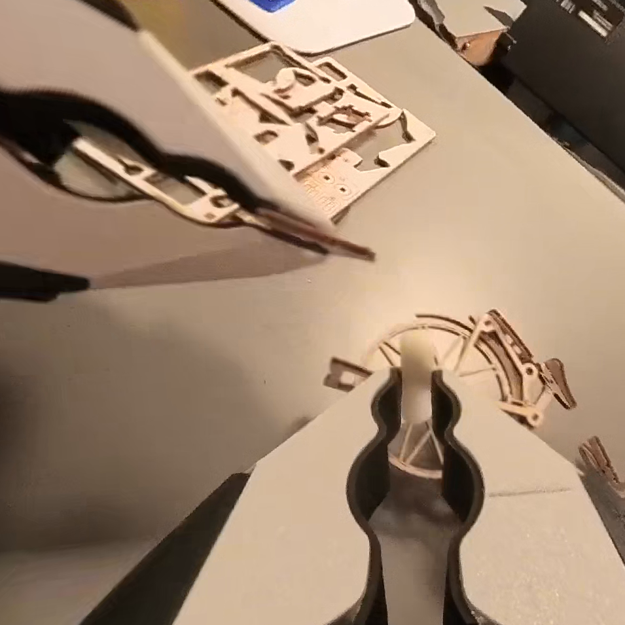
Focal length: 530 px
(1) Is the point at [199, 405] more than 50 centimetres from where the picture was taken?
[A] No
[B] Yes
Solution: A
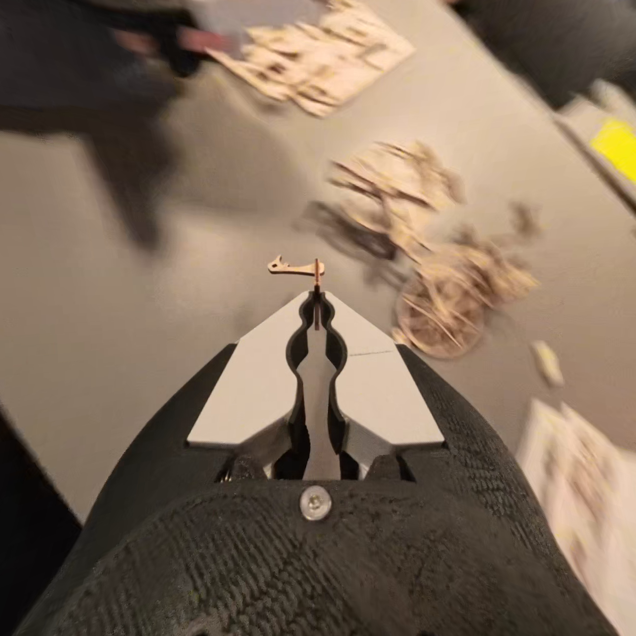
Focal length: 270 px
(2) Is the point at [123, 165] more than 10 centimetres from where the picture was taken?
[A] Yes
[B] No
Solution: A
